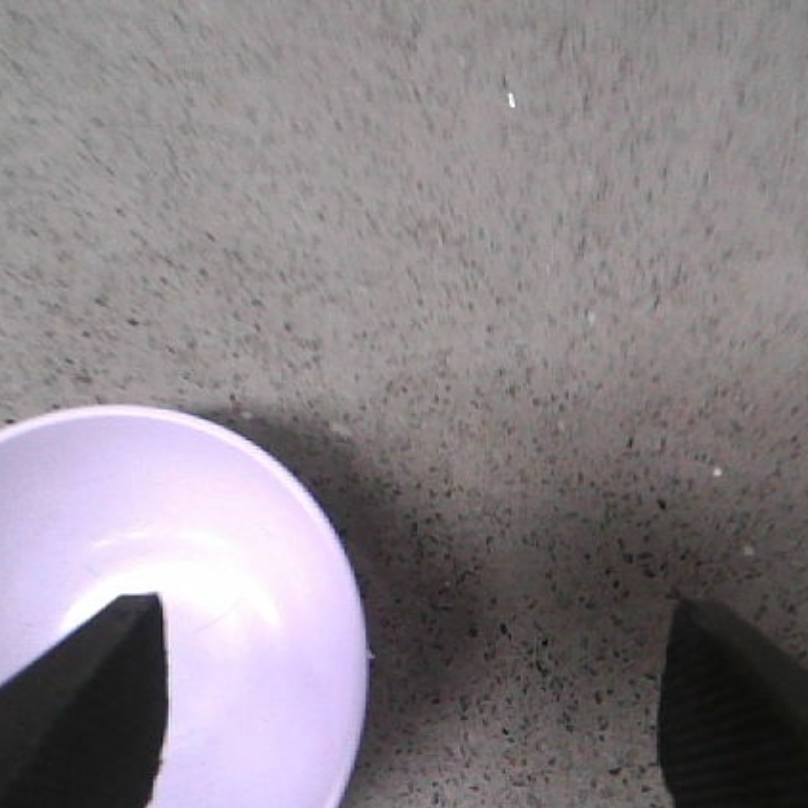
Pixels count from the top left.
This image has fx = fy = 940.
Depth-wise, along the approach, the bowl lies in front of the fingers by 13.0 cm.
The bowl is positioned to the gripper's left.
